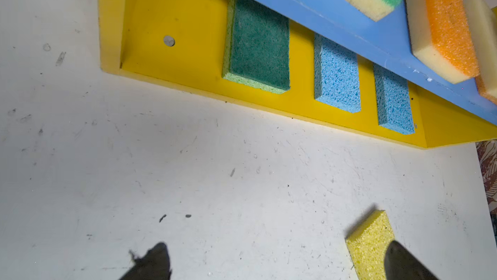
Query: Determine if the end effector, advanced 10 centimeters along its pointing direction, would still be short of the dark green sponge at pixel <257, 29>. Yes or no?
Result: Yes.
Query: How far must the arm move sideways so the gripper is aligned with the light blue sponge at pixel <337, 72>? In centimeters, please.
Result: Right: 8.6 centimeters.
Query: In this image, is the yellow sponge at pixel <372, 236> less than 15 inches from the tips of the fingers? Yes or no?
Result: Yes.
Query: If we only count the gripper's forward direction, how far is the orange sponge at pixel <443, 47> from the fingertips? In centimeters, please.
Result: About 11.2 centimeters.
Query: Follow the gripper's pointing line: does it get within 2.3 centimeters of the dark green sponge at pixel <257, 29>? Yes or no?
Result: No.
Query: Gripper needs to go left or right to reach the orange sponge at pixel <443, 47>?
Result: Right.
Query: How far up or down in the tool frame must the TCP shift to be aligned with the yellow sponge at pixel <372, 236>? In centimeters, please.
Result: Down: 17.2 centimeters.
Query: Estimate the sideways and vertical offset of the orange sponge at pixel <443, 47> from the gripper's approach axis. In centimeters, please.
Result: Right: 12.3 centimeters; up: 5.2 centimeters.
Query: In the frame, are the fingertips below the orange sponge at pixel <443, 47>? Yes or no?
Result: Yes.
